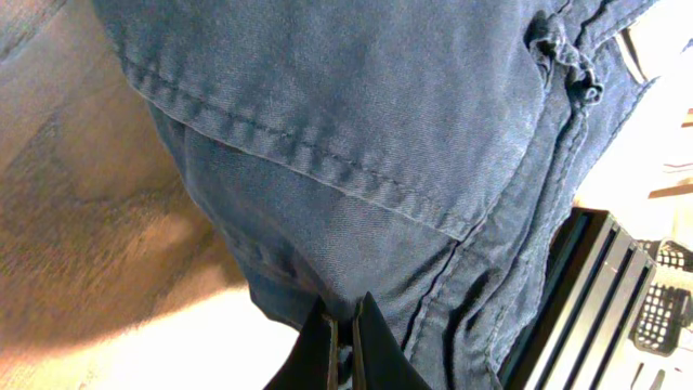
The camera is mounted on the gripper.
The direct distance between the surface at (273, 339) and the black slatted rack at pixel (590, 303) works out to 15.0 cm.
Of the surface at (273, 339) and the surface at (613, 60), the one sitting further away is the surface at (613, 60).
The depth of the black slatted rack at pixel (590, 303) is 16.8 cm.
